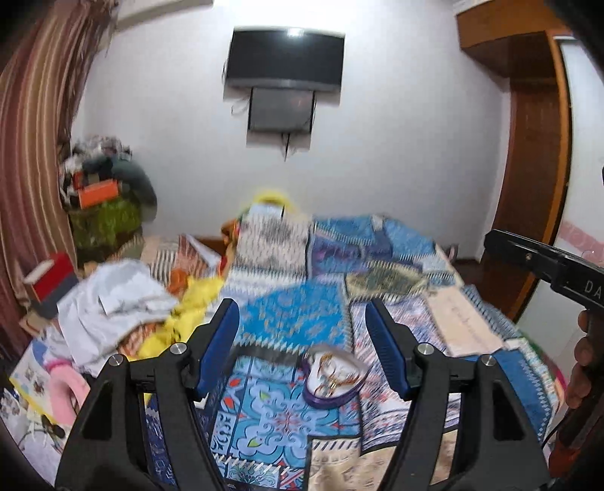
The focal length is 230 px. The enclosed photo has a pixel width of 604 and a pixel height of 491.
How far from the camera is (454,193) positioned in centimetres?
164.7

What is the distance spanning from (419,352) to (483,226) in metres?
2.51

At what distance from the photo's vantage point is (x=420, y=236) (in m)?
0.89

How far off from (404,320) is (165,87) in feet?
5.98

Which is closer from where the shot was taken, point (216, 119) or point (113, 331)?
point (113, 331)

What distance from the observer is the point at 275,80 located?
1.16 meters

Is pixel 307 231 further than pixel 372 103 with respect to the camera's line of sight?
No

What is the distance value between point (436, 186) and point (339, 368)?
178.1cm

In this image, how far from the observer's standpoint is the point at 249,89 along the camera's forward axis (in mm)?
1226

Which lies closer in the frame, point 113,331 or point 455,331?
point 455,331

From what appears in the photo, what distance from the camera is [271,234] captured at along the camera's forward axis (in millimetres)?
717

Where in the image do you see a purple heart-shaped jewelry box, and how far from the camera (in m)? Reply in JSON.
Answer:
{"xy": [334, 382], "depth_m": 0.275}

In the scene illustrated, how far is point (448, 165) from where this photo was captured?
60.60 inches

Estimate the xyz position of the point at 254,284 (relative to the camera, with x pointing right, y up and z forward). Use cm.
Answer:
(-13.1, -11.1, 62.1)

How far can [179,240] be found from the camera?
3.146 ft

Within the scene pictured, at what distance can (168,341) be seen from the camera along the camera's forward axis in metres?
0.42

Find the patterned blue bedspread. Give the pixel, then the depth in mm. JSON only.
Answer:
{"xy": [295, 314], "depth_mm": 426}

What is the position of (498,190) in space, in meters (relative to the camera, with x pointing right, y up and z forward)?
(1.907, 0.511, 1.608)

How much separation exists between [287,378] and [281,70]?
1516 millimetres
